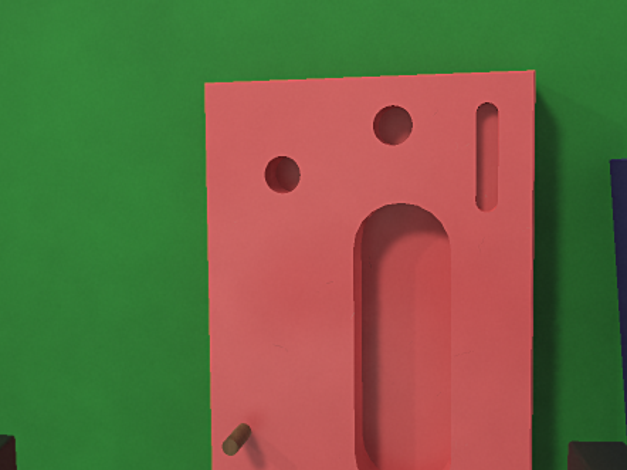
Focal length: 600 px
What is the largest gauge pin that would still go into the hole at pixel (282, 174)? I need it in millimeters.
10 millimeters.

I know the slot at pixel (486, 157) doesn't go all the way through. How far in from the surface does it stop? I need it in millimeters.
4 millimeters.

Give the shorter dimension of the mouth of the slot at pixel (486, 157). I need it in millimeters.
5 millimeters.

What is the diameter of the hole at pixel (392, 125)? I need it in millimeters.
10 millimeters.

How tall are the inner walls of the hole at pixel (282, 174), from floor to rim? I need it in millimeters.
9 millimeters.

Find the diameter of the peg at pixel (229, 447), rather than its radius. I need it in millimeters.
4 millimeters.

